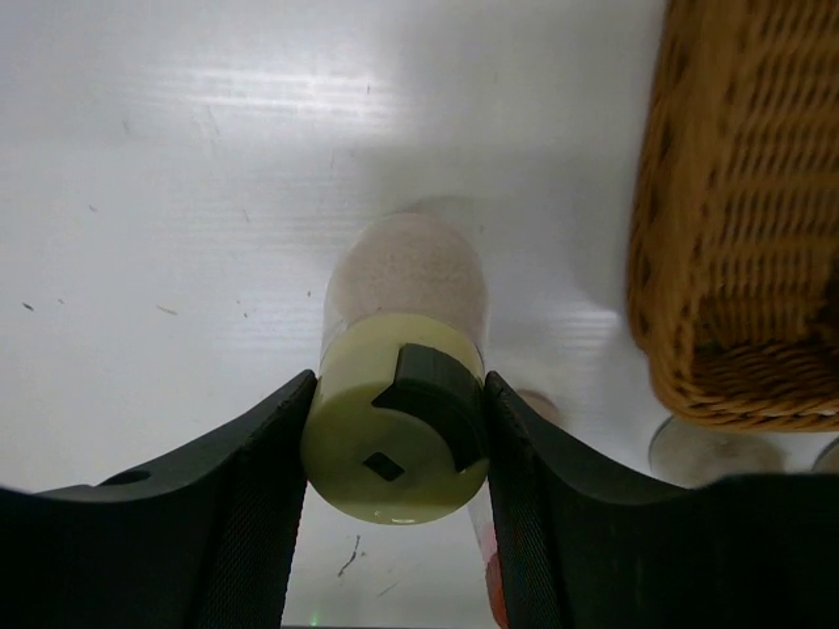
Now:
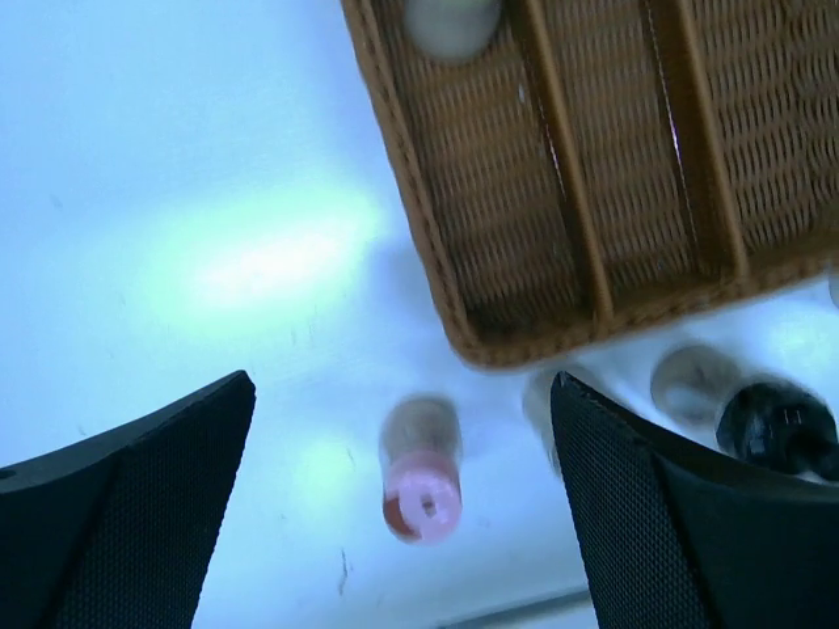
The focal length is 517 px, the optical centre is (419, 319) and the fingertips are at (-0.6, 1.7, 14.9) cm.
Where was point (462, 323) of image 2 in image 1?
[685, 352]
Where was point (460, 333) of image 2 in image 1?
[676, 360]
